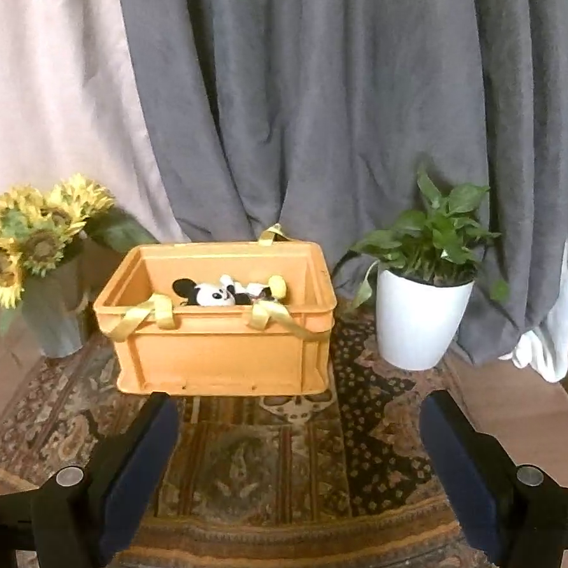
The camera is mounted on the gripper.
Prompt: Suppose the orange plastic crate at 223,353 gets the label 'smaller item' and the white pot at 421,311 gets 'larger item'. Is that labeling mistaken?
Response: Yes

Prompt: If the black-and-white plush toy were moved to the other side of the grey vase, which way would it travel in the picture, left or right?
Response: Left

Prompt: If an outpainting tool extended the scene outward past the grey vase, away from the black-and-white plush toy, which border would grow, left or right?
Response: Left

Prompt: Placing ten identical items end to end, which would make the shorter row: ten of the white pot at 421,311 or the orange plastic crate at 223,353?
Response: The white pot

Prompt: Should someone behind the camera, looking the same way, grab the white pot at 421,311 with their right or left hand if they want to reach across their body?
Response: Left

